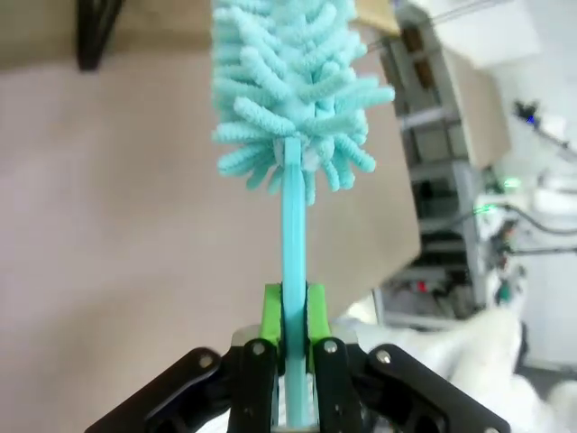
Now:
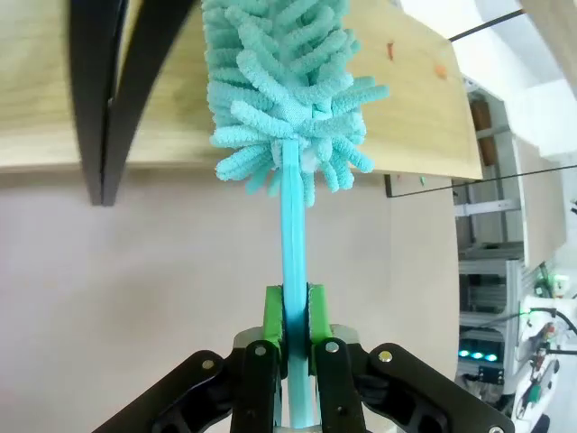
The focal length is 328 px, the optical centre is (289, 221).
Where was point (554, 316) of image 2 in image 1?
[508, 211]
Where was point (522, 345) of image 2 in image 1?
[483, 245]
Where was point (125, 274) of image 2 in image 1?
[106, 129]
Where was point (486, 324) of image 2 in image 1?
[443, 229]
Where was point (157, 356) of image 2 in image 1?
[139, 203]
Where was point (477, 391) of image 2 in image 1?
[448, 300]
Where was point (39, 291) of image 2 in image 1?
[28, 155]
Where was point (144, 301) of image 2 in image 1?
[124, 152]
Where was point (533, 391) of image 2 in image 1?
[503, 289]
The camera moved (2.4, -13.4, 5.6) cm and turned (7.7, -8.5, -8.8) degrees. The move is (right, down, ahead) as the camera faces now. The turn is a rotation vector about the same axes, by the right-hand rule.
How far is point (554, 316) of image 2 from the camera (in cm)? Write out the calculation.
In image 1: (508, 211)
Lens distortion: too large to triangulate
Depth by eye ~ 108.9 cm
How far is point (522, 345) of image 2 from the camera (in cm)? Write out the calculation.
In image 1: (483, 245)
Lens distortion: too large to triangulate
Depth by eye ~ 121.3 cm
